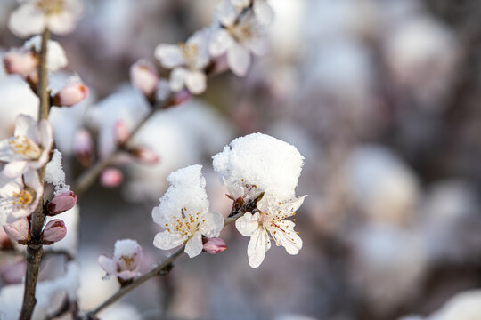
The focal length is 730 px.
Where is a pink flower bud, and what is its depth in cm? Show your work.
Pixel: (83, 147)
Endpoints: (81, 129), (85, 165)
Size in the image = √((85 − 81)² + (165 − 129)²) = 36 px
Actual size ≈ 1.3 cm
Distance from the camera = focal length × actual size ÷ size in the image = 730 × 1.3 ÷ 36 = 26.4 cm
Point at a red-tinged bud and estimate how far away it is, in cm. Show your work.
Pixel: (144, 77)
Endpoints: (138, 60), (151, 97)
Size in the image = √((151 − 138)² + (97 − 60)²) = 39 px
Actual size ≈ 1.3 cm
Distance from the camera = focal length × actual size ÷ size in the image = 730 × 1.3 ÷ 39 = 24.3 cm
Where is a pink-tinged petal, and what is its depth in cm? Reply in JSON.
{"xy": [257, 247], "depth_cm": 17.9}
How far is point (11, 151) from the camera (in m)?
0.171
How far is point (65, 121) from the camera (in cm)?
29.4
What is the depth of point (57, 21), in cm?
19.0
